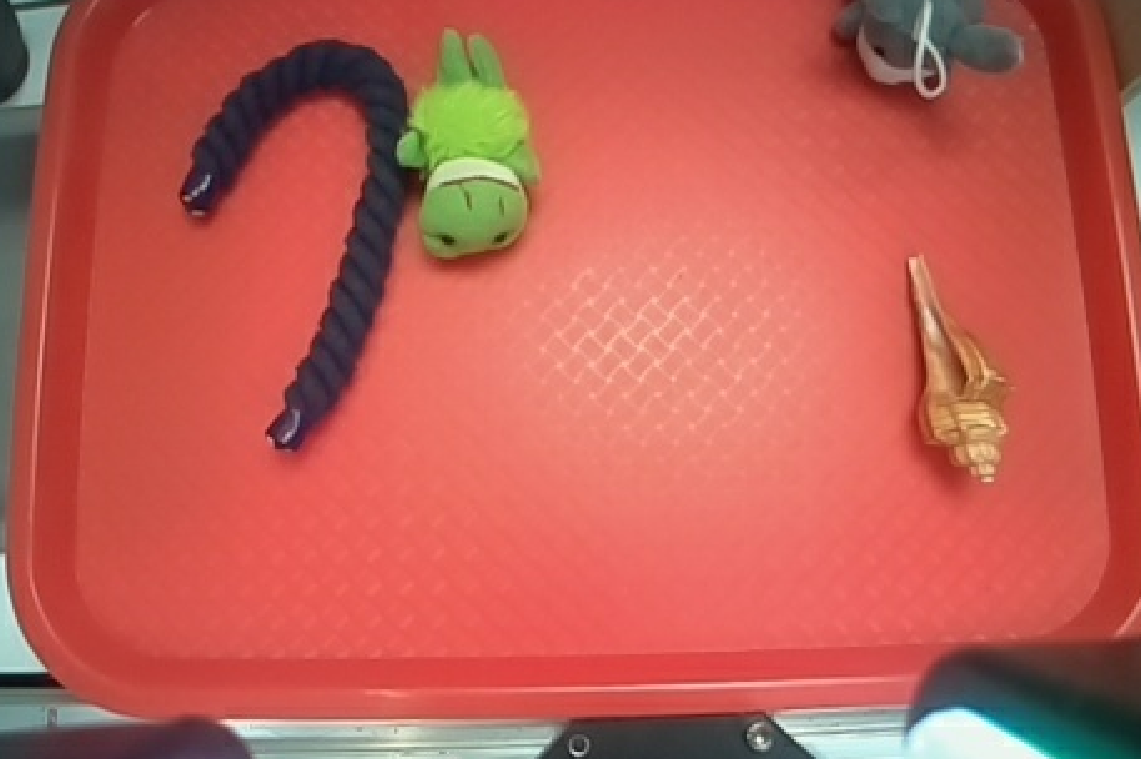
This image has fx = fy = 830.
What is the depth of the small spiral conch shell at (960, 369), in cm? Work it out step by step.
Physical size ~ 2.4 cm
Edge pixels: (924, 372), (996, 367)
Apparent size = sqrt((996 - 924)**2 + (372 - 367)**2) = 72 px
Depth = focal length * physical size / apparent size = 830 * 2.4 / 72 = 27.7 cm
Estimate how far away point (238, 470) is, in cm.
30.0
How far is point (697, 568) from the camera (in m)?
0.30
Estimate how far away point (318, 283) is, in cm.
30.9
